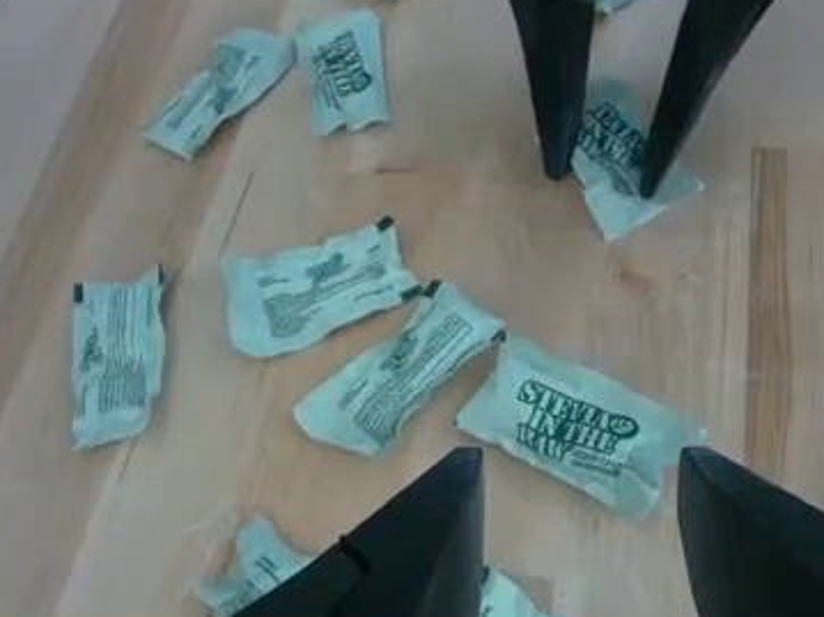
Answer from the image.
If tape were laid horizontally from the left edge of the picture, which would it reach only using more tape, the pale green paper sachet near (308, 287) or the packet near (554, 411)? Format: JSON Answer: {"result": "the packet"}
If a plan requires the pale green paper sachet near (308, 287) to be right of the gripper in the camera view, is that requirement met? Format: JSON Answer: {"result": "no"}
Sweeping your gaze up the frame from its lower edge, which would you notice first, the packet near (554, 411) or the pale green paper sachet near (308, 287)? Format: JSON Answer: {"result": "the packet"}
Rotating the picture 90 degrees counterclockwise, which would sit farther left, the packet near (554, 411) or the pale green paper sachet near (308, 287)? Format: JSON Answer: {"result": "the pale green paper sachet"}
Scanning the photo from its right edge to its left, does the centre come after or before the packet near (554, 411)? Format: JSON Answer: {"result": "after"}
